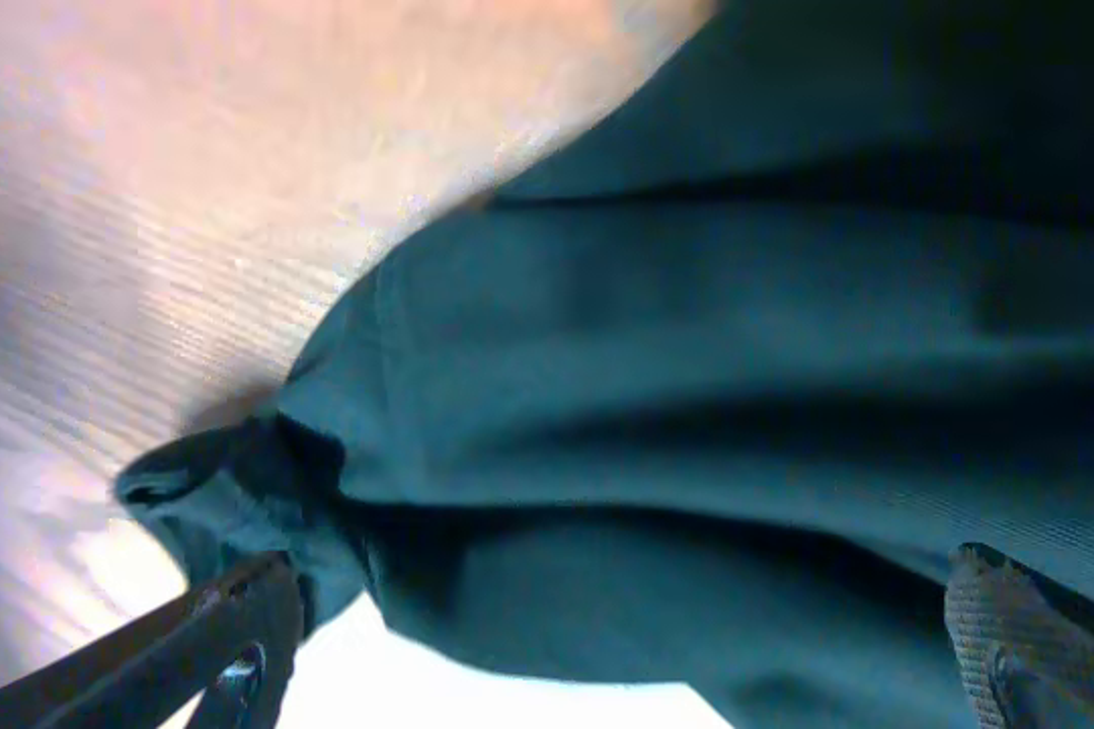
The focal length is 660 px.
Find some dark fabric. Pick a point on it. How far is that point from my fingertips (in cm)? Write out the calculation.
Where the fingertips would meet: pixel (616, 603), depth ≈ 9.5 cm
Dark fabric: pixel (789, 347), depth ≈ 14.8 cm
Forward = object depth - fingertip depth = 14.8 - 9.5 = 5.3 cm
Right of the fingertips ≈ 3.9 cm
Down from the fingertips ≈ -3.8 cm
Distance = sqrt(forward^2 + right^2 + down^2) = sqrt(5.3^2 + 3.9^2 + (-3.8)^2) = 7.6 cm
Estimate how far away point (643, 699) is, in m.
0.20
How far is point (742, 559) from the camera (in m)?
0.17
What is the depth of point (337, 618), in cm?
22.7
